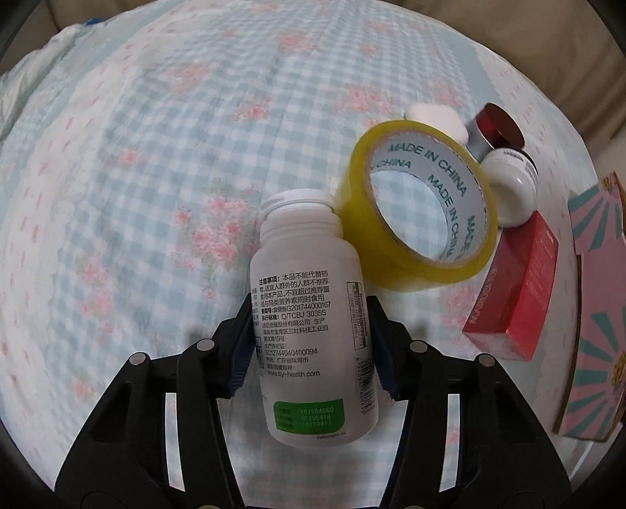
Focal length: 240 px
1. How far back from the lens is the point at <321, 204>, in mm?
101 mm
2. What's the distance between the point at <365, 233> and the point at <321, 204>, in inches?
0.9 in
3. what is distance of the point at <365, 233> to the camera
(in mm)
103 mm
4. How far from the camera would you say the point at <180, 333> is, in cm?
10.6 cm
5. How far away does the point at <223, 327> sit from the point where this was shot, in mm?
89 mm
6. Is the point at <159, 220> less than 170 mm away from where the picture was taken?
yes
